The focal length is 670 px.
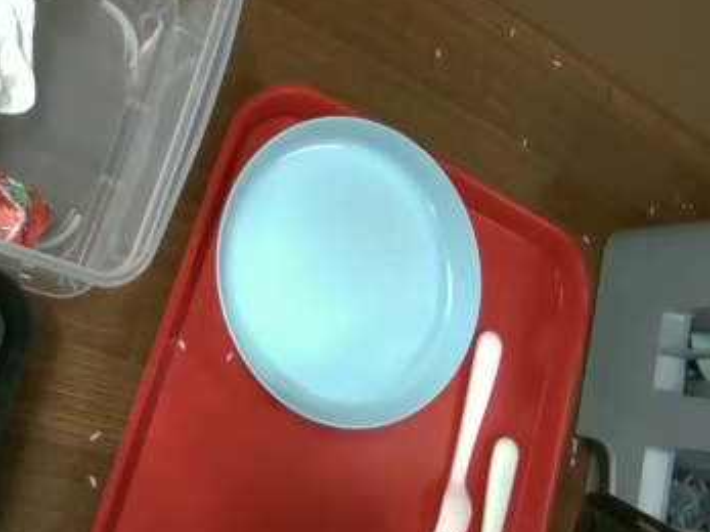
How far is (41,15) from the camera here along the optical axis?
33.1 centimetres

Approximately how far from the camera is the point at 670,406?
46.7cm

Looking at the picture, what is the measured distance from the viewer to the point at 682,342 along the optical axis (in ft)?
1.57

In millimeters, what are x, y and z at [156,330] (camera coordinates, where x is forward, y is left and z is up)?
(348, 108, -35)

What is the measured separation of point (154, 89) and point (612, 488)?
1.294 feet

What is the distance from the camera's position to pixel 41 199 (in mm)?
320

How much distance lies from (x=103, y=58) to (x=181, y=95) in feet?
0.26

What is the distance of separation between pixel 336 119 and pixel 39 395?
228 millimetres

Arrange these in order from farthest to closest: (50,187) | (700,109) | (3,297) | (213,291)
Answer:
1. (700,109)
2. (213,291)
3. (50,187)
4. (3,297)

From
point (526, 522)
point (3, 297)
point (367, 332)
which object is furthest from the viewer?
point (526, 522)

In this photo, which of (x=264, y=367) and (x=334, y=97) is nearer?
(x=264, y=367)

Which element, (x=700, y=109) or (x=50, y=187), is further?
(x=700, y=109)

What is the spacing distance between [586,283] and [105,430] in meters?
0.35

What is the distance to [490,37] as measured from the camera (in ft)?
1.67

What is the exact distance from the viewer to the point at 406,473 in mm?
421

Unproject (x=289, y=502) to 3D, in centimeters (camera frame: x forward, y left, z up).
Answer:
(37.6, 3.8, -13.6)

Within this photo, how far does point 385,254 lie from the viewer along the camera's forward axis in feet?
1.41

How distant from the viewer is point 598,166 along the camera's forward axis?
0.56m

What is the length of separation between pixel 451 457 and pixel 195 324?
194 mm

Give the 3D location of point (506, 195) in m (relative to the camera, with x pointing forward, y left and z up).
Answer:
(0.499, -0.106, 0.050)

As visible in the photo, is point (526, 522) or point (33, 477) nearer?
point (33, 477)

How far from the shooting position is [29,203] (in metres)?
0.30

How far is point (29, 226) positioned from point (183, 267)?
3.34 inches
